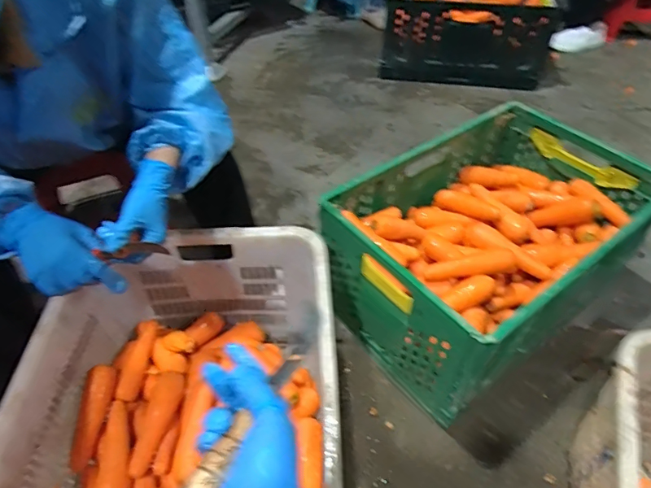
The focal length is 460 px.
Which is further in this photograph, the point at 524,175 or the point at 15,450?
the point at 524,175

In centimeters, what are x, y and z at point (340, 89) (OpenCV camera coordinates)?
(5.7, -59.3, 176.7)

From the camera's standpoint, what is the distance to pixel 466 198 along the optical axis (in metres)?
1.03

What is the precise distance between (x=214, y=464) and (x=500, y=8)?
2.00m

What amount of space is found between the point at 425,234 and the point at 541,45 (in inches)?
50.41

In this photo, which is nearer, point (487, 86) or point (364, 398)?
point (364, 398)

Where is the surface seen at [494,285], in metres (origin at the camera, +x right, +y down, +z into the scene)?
(0.318, 0.079, 0.874)

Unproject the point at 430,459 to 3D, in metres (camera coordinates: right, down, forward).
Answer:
(0.186, 0.386, 0.823)

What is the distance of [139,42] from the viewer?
642 mm

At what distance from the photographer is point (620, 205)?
1024 millimetres

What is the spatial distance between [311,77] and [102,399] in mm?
1521

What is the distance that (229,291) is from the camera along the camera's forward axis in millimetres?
916

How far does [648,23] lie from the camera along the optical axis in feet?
6.89

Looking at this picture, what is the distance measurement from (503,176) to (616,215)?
0.817ft

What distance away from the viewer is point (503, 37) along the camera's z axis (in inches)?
67.08

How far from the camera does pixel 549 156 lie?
1.10m

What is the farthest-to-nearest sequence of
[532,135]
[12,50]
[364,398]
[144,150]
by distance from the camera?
[532,135] > [364,398] > [144,150] > [12,50]

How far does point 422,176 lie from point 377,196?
14.0 cm

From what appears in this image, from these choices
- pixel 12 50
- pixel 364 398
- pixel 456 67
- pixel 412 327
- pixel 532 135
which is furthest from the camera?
pixel 456 67

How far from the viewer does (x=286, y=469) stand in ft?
1.02

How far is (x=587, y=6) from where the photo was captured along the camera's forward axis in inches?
79.81

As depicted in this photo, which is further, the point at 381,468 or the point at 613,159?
the point at 613,159

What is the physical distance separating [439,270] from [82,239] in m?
0.60
